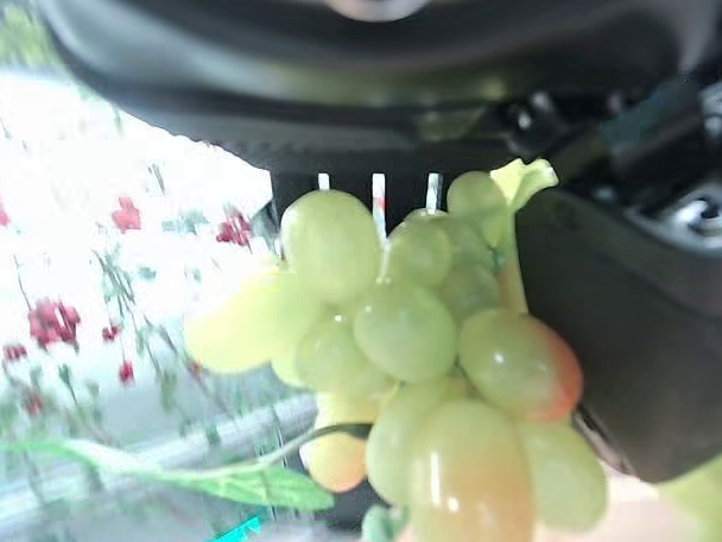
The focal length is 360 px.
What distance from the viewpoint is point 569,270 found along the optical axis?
0.061 metres

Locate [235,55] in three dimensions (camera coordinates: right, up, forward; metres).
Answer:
(-0.016, 0.028, 0.048)

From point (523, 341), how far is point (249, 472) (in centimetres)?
20.8

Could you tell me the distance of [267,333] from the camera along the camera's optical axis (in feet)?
0.267

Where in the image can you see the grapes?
[416,346]

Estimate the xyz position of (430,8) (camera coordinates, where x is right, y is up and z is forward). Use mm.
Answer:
(8, 30, 43)

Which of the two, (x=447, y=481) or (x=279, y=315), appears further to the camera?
(x=279, y=315)

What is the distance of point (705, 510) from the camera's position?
6.6 cm

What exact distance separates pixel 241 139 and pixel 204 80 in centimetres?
1.1

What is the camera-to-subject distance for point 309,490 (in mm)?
204

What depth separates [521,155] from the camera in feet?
0.207

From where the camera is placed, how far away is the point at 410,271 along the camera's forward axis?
0.075m

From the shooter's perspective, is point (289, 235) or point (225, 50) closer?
point (225, 50)

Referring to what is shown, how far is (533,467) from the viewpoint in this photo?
0.204ft

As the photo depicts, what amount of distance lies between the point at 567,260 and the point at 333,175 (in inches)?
2.06

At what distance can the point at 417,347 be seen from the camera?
0.069 meters

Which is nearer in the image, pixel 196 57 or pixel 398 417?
pixel 196 57
